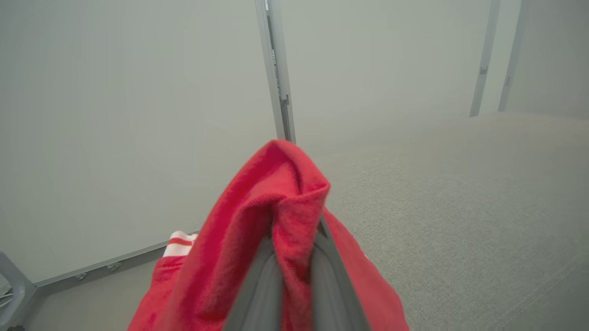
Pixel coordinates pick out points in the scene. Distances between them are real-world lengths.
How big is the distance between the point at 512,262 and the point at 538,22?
105.3cm

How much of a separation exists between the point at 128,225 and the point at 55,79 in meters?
0.465

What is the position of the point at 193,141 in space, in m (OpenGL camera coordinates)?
(-0.320, 0.076, -0.742)

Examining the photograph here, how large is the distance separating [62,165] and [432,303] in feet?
2.912

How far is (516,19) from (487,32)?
93mm

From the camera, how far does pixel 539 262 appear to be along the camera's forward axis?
8.64 inches

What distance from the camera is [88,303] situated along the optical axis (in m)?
0.691

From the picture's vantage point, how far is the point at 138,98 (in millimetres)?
642

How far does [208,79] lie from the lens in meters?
0.699

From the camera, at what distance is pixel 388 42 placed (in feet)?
2.922

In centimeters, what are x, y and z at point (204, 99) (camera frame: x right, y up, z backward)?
(-27.6, 20.4, -71.3)

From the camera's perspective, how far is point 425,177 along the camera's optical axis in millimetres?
374

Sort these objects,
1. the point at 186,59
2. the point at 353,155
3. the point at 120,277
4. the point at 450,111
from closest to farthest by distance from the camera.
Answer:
the point at 353,155 → the point at 186,59 → the point at 120,277 → the point at 450,111

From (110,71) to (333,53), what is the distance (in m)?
0.693

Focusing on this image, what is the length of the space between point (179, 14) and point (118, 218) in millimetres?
648

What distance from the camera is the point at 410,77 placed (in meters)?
0.983

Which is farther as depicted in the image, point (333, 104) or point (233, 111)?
point (333, 104)

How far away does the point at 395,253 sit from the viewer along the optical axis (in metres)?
0.252

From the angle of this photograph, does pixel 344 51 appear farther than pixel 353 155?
Yes

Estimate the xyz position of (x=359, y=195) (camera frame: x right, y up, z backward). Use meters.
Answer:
(0.104, -0.047, -0.354)

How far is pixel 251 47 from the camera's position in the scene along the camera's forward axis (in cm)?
71.7

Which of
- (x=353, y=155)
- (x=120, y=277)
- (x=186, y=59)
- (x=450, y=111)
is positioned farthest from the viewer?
(x=450, y=111)

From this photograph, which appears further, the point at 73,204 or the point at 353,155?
the point at 73,204
